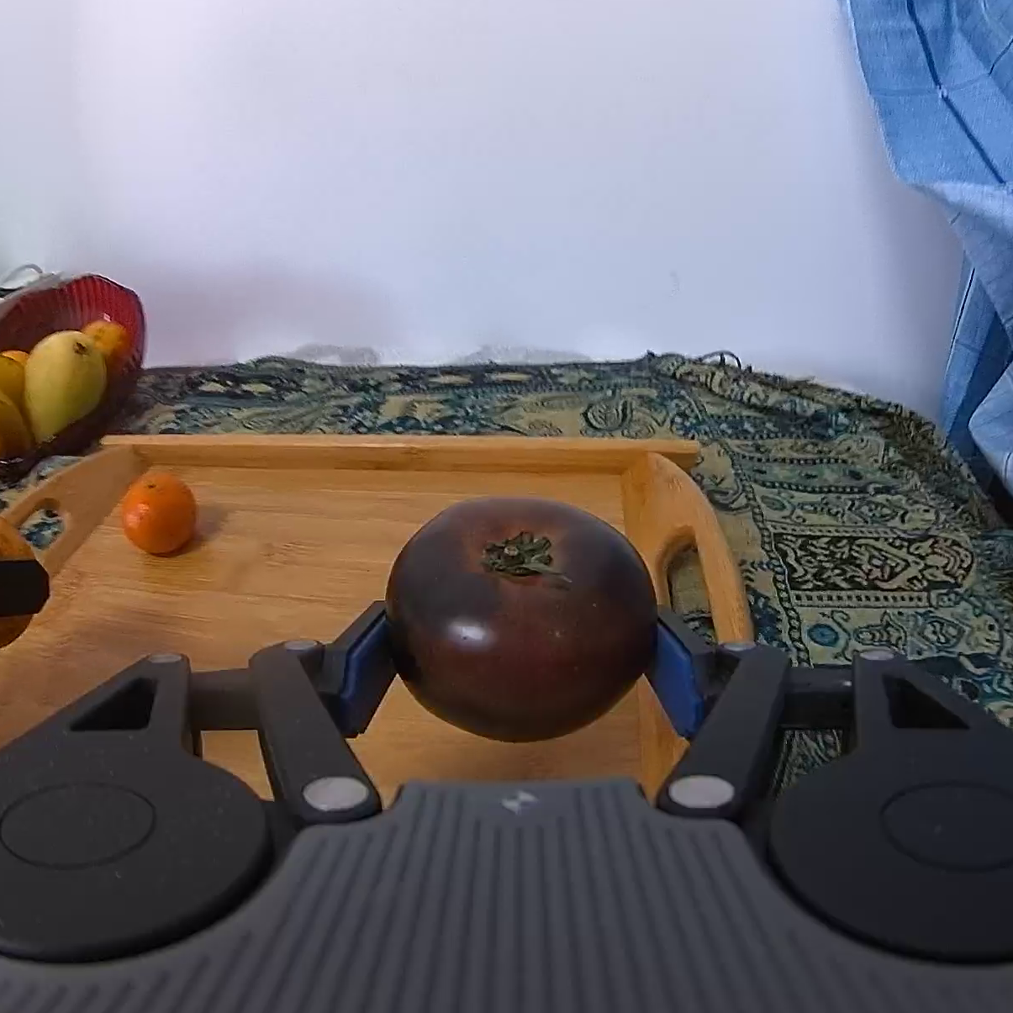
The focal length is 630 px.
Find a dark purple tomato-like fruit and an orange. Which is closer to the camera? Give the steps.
Dark purple tomato-like fruit: pixel (521, 608), depth ≈ 11.3 cm
Orange: pixel (157, 509), depth ≈ 26.9 cm
Compare the depths: 11.3 < 26.9
Answer: dark purple tomato-like fruit
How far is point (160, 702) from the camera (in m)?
0.071
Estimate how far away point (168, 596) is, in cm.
25.5
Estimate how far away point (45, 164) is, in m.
0.524
